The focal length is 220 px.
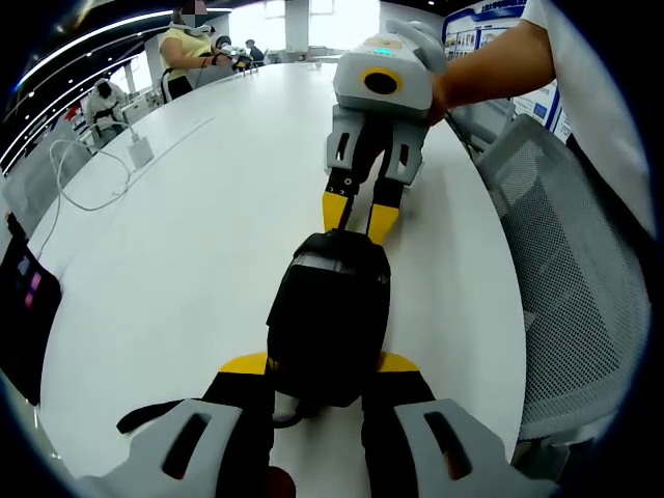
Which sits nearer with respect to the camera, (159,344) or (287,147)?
(159,344)

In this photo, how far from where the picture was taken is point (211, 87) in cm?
77.3

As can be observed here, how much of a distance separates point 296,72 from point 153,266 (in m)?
1.238

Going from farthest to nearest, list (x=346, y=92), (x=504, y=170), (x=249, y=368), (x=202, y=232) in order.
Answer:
(x=504, y=170) → (x=202, y=232) → (x=346, y=92) → (x=249, y=368)

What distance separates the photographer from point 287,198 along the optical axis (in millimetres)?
233

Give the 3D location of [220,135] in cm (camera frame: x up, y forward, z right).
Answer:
(22.5, 34.6, -20.3)

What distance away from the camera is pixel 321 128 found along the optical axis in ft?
1.161

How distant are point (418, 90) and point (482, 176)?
0.295m

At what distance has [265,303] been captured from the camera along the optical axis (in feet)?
0.532

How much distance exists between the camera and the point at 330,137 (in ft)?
0.563

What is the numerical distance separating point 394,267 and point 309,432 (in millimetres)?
149

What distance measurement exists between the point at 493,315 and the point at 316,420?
0.179 metres

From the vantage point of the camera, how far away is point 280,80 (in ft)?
2.352

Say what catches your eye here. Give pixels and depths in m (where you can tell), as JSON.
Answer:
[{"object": "case", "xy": [329, 312], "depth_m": 0.070}, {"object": "grey mesh chair", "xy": [581, 291]}]

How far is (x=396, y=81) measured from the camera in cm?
11.2

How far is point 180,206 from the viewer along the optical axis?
224mm

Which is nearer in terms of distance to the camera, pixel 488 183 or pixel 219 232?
pixel 219 232

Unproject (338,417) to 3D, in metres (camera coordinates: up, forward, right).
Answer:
(-0.110, 0.114, 0.009)
